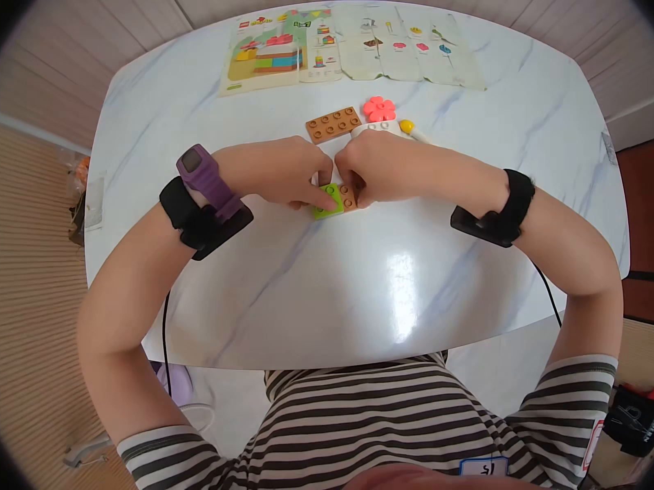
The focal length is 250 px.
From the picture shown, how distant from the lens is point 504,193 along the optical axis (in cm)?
15.0

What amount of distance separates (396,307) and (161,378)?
113.6cm

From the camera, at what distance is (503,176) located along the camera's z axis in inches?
6.04

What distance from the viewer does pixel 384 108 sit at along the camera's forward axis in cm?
27.3

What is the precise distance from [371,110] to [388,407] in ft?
1.09

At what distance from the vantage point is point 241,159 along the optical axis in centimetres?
17.5

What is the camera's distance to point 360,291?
286 mm

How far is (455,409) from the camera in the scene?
0.18 meters

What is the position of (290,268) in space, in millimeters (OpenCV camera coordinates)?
(-42, 27, 289)

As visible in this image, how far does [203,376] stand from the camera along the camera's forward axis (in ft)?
3.37

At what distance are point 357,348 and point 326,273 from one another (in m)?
0.10

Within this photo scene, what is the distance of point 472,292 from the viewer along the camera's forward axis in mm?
282

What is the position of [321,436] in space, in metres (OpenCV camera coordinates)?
(-0.006, 0.172, 0.178)

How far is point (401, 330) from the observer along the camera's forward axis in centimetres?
28.2

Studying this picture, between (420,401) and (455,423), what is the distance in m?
0.04

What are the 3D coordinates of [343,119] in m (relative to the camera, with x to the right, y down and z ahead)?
(0.019, -0.154, 0.280)
